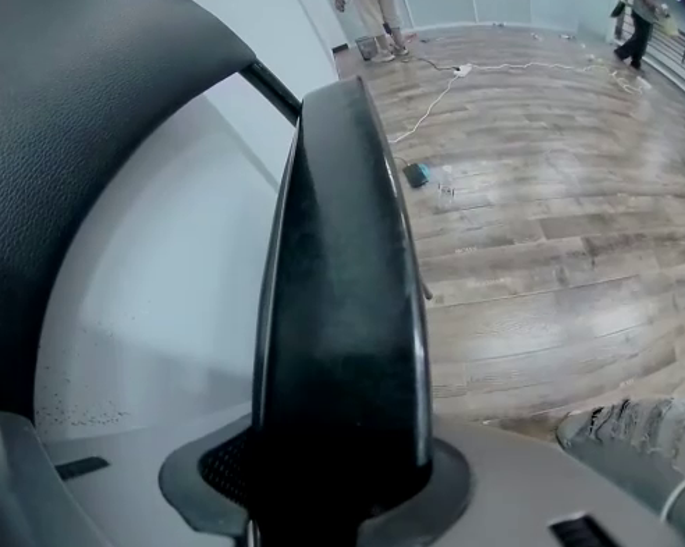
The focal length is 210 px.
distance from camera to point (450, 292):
710mm
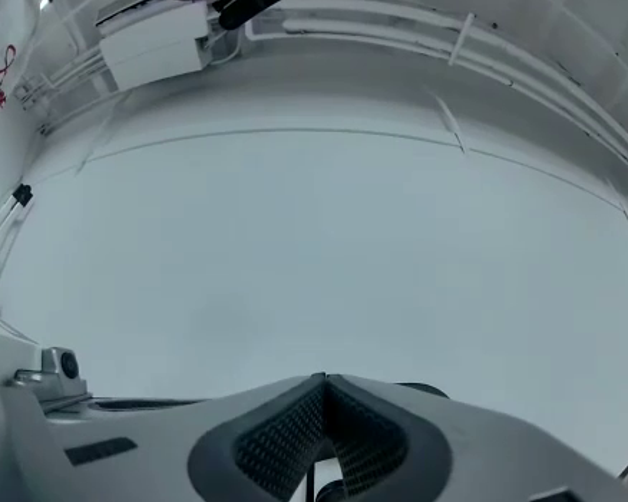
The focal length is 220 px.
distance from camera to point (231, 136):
1044mm
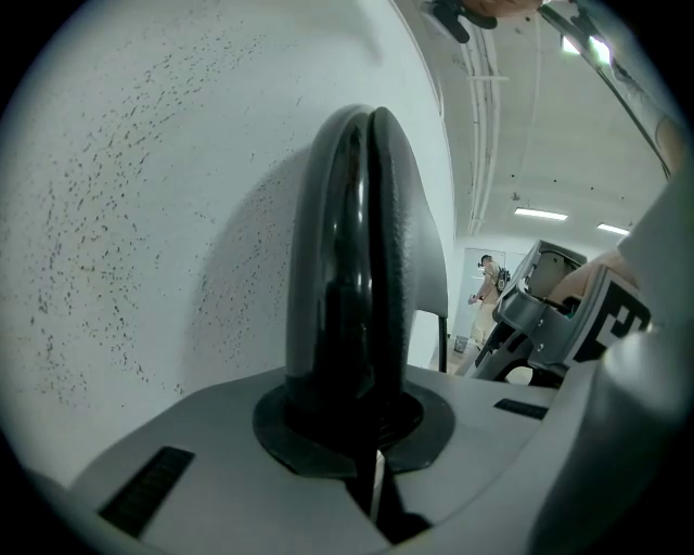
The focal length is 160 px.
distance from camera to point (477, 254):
3213mm
